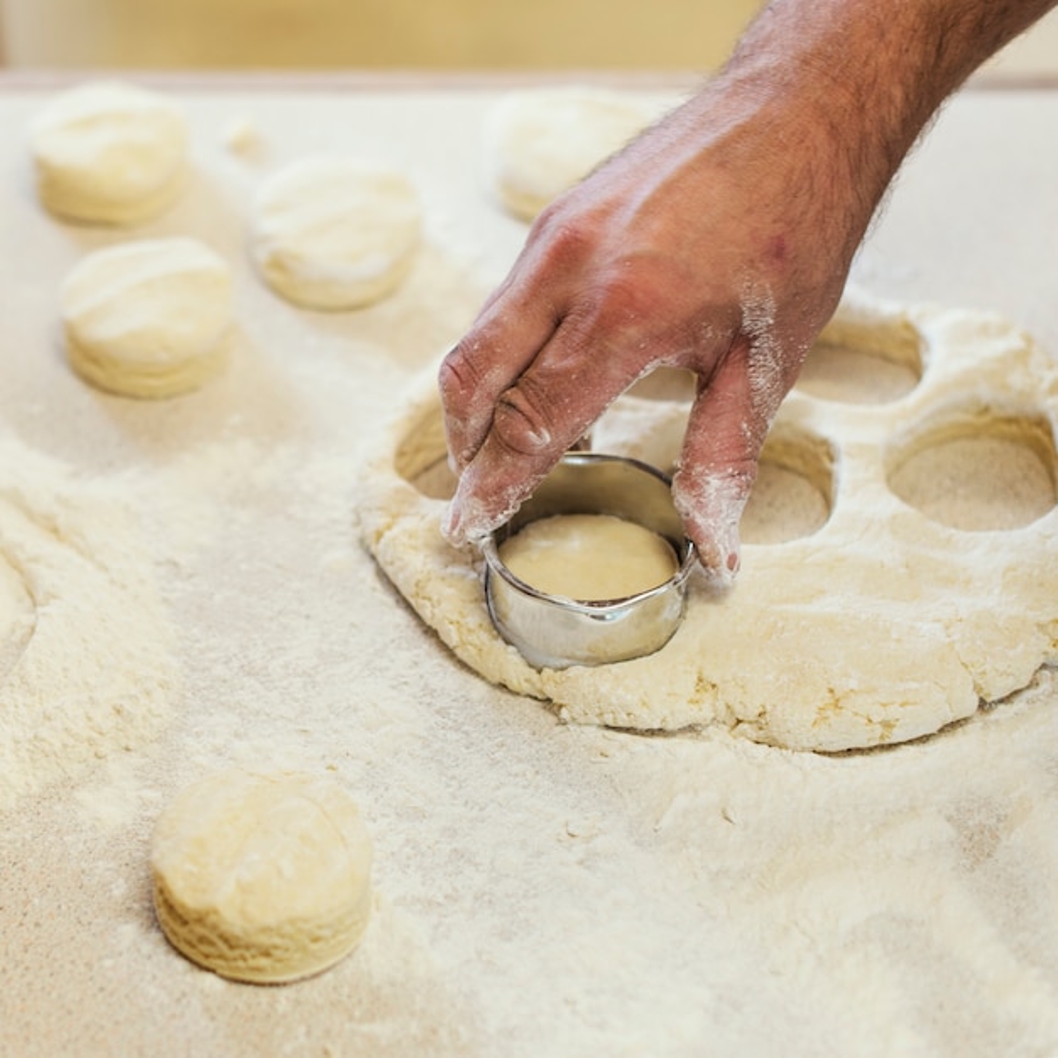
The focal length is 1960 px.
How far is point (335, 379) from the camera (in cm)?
73.1
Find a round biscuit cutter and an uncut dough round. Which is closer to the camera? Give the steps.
Round biscuit cutter: at (590, 619), depth ≈ 58.1 cm
Uncut dough round: at (262, 874), depth ≈ 52.6 cm
Depths: 52.6 < 58.1
Answer: uncut dough round
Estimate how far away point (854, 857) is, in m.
0.564
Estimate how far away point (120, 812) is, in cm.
57.2
